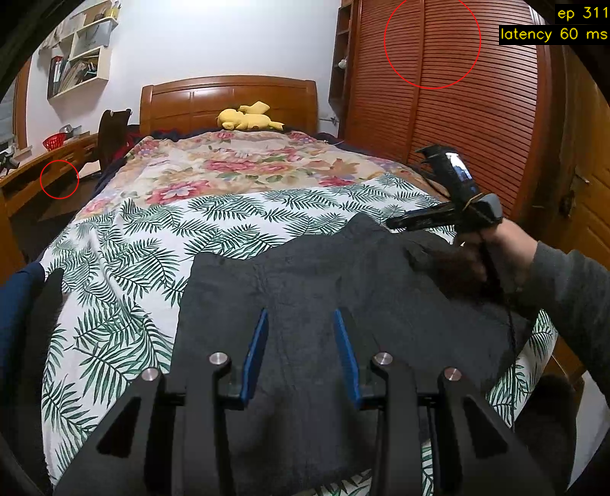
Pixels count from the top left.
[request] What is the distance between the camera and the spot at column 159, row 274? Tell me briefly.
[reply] About 0.324 m.
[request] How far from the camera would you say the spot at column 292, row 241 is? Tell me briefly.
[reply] 0.396 m from the camera.
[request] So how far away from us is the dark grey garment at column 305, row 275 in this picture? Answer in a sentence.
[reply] Its depth is about 0.317 m.
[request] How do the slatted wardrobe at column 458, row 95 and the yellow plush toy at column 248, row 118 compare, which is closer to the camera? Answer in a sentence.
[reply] I'd say the slatted wardrobe.
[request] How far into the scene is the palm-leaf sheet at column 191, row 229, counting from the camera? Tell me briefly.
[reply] Roughly 0.451 m from the viewpoint.
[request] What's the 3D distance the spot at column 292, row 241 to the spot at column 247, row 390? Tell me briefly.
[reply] About 0.335 m, straight-line.
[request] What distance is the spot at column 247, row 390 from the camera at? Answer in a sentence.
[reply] It's 0.067 m away.
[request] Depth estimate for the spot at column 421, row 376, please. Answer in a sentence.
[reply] The depth is 0.071 m.
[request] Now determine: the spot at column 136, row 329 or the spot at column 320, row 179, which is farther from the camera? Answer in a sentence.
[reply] My answer is the spot at column 320, row 179.
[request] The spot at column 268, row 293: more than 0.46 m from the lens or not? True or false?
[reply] False.
